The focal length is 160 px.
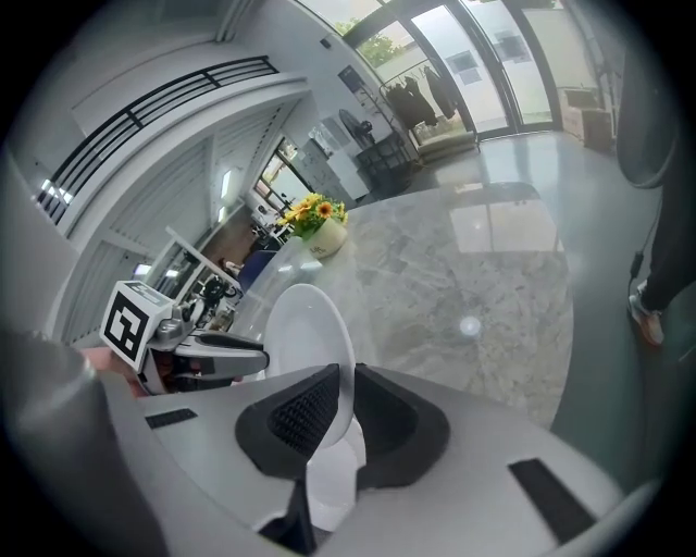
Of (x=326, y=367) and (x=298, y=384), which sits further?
(x=326, y=367)

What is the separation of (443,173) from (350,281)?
111.34 inches

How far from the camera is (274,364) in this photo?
0.157 m

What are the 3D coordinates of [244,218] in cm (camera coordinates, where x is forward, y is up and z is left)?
(453.2, 209.4, 345.2)

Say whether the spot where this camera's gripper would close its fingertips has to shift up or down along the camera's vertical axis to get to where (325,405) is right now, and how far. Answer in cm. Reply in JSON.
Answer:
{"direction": "down", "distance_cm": 2.3}

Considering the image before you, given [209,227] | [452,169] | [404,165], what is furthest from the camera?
[209,227]

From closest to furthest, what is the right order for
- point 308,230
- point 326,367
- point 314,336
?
point 326,367
point 314,336
point 308,230

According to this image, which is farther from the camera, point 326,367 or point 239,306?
point 239,306

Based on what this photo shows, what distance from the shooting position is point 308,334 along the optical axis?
13.7 centimetres

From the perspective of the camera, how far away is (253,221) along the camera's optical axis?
462.2cm

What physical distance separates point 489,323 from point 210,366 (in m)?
0.282

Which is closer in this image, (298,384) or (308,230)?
(298,384)

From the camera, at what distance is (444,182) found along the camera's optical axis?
1880 mm

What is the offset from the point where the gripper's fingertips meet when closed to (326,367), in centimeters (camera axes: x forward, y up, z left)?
(-0.5, -0.4, 0.9)

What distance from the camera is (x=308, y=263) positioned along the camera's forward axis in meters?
0.522

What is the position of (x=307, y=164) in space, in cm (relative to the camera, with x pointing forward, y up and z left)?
(344.2, 292.0, 106.5)

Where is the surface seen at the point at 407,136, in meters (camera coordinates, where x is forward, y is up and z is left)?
(2.332, 2.727, -1.067)

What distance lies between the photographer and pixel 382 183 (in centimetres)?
324.3

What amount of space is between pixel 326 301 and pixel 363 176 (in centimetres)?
397.1

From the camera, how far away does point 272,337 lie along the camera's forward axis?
15.9 centimetres

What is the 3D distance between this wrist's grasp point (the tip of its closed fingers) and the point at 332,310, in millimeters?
35

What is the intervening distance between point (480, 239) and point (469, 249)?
0.024 m

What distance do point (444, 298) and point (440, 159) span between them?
11.946ft

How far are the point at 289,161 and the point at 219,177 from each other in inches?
74.09

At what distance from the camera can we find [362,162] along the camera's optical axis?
120.49 inches

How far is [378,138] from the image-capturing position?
2.486 m

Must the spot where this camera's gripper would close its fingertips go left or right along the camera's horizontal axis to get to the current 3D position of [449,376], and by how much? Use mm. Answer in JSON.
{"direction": "right", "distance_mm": 102}
